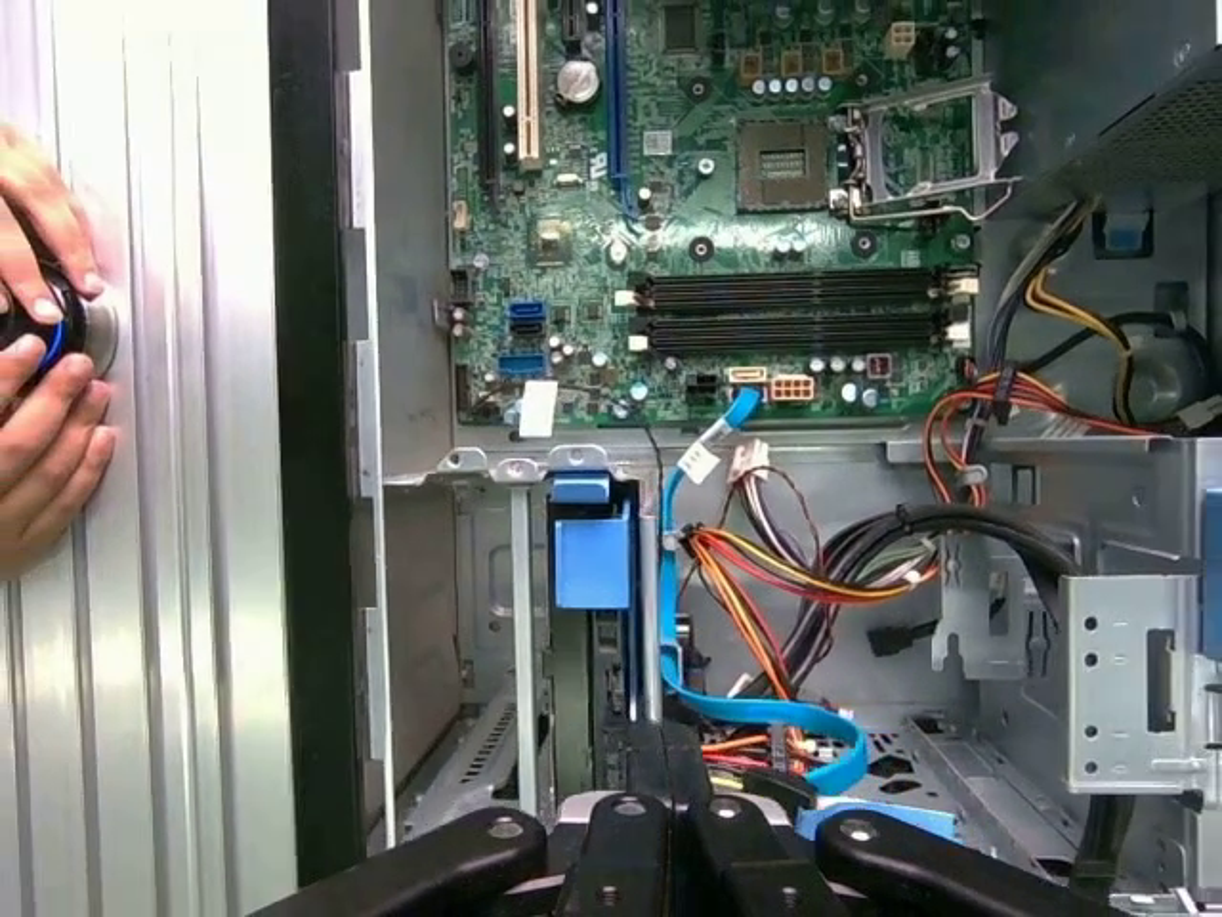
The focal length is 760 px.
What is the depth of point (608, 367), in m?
0.361
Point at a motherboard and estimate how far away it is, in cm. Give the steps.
Position in the image: (764, 213)
Opposite edges: (451, 213), (969, 213)
Size in the image = 969 - 451 = 518 px
Actual size ≈ 24.2 cm
Depth = focal length × actual size / size in the image = 760 × 24.2 / 518 = 35.5 cm
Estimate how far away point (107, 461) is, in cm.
39.6
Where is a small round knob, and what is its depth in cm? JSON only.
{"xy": [88, 335], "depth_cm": 38.5}
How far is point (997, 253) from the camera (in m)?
0.355
